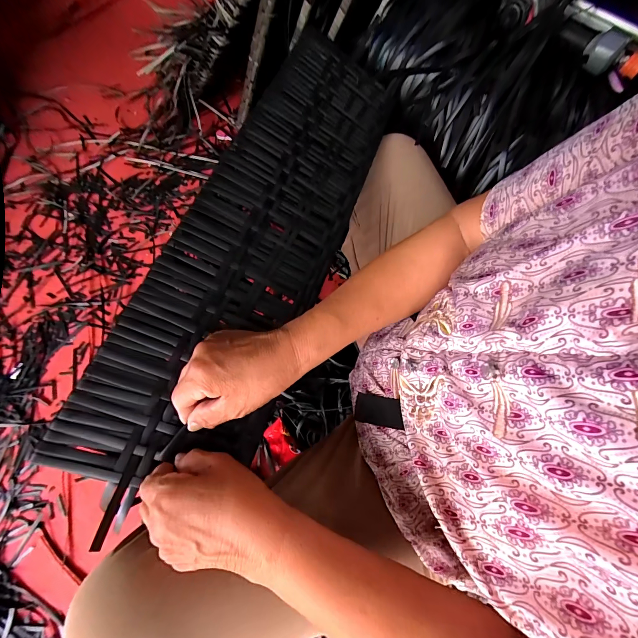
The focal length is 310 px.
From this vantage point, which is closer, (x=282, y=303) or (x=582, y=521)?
(x=582, y=521)

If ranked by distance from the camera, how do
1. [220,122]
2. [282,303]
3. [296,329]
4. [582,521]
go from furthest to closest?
1. [220,122]
2. [282,303]
3. [296,329]
4. [582,521]

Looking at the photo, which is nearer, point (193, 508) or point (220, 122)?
point (193, 508)

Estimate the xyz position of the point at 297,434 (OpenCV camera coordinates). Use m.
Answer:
(-0.051, 0.267, 0.713)

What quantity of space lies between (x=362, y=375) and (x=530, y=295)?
0.21m

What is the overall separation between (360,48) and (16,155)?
4.155ft

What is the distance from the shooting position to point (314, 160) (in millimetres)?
453

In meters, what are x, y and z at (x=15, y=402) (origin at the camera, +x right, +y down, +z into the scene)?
(-0.768, 0.212, 0.778)

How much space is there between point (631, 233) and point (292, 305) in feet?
1.01

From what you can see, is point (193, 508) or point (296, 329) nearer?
point (193, 508)

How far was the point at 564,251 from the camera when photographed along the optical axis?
7.20 inches

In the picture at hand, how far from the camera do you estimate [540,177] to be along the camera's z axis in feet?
0.78

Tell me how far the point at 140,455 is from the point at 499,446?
0.31 m

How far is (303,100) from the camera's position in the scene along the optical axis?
46.8cm

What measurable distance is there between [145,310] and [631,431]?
1.219 feet

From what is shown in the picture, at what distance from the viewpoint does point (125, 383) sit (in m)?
0.30

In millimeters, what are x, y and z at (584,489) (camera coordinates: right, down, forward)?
(127, 82, 147)

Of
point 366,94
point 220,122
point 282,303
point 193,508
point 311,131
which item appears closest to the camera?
point 193,508

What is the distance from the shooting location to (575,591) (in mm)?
158

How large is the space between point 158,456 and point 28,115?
1.53 meters

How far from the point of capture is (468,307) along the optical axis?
0.22 meters

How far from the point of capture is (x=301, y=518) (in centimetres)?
24.8

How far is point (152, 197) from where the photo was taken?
102.6cm
